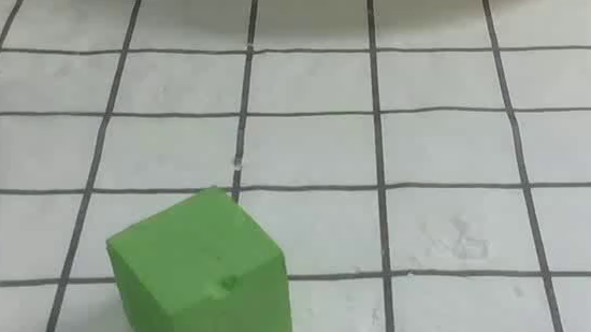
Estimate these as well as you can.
[request] i need the depth for the spot at pixel (570, 94)
Reply in plain English.
[reply] 35.8 centimeters or so.
[request] Checking: how far is the spot at pixel (507, 314) from my camera right now? Reply in plain English.
[reply] About 27.9 centimeters from the camera.
[request] I'd like the distance from the camera to the spot at pixel (51, 211). Reply in plain English.
[reply] It's roughly 32.0 centimeters from the lens.
[request] So how far away from us is the spot at pixel (545, 185) in this picture? Reply in plain English.
[reply] Estimated at 32.1 centimeters.
[request] Depth of the spot at pixel (382, 211) from the viewer? Reply in plain English.
[reply] 31.4 centimeters or so.
